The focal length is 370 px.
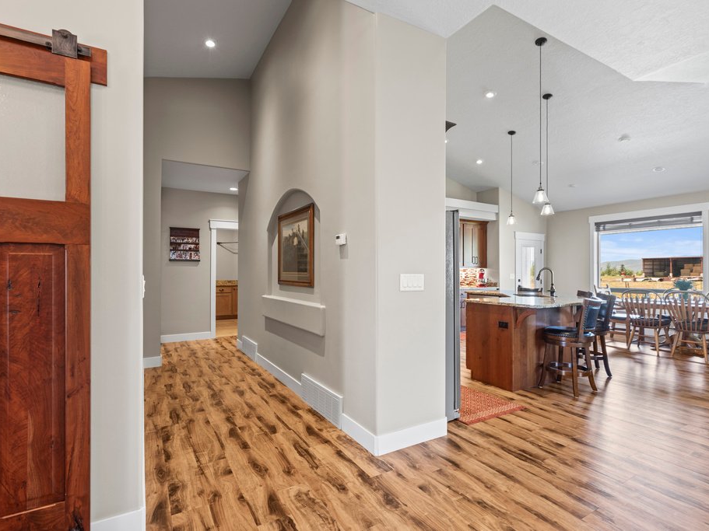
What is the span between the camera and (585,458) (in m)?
2.33

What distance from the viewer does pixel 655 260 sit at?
22.8 ft

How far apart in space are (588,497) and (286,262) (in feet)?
10.3

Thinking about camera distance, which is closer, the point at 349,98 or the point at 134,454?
the point at 134,454

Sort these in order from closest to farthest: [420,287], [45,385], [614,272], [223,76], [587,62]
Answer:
1. [45,385]
2. [420,287]
3. [587,62]
4. [223,76]
5. [614,272]

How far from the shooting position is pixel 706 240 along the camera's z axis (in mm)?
6135

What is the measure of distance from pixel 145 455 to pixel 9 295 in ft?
4.92

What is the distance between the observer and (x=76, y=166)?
1553mm

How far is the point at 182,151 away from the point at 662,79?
5513mm

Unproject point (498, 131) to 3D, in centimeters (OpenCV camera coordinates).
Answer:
(223, -208, 571)

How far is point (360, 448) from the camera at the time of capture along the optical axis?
2.51 m

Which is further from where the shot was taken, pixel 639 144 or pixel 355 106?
pixel 639 144

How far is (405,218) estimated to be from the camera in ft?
8.34

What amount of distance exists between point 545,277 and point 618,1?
7001 mm

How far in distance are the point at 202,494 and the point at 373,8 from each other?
3.08 meters

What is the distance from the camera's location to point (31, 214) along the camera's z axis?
4.83 ft

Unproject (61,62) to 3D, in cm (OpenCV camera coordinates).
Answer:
(-122, -84, 154)

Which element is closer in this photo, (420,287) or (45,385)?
(45,385)

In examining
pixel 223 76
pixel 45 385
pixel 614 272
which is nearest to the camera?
pixel 45 385

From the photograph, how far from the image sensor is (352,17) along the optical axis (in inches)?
106

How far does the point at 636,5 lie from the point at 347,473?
3.40 metres

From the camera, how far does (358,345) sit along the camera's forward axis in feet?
8.68

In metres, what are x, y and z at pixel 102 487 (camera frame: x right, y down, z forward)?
(-1.11, 0.97, 1.63)
